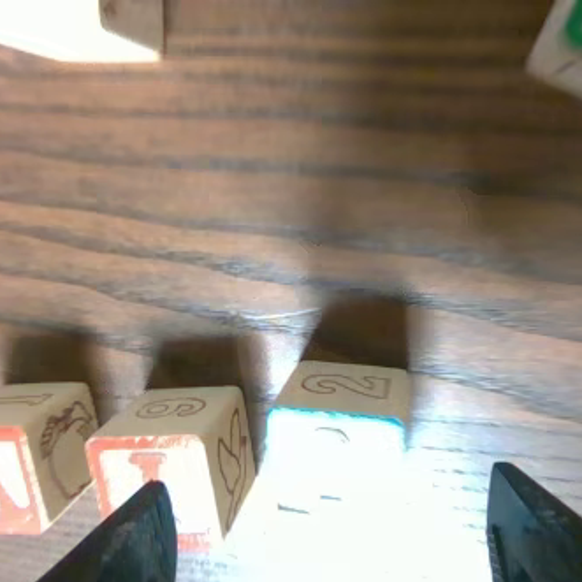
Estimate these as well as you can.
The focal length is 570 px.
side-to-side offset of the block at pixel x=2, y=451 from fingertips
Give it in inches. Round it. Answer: Left 3 inches.
